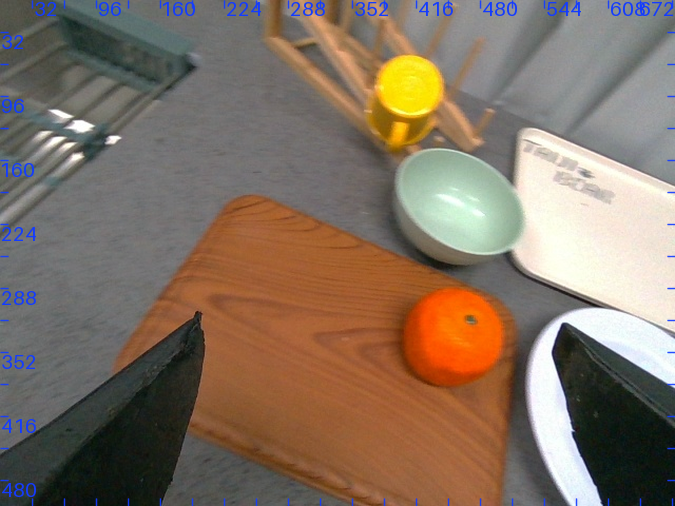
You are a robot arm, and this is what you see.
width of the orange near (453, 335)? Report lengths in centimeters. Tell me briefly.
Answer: The estimated width of the orange near (453, 335) is 7.9 cm.
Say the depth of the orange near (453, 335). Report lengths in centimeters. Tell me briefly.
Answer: Measured from the camera, the orange near (453, 335) is 30.5 cm away.
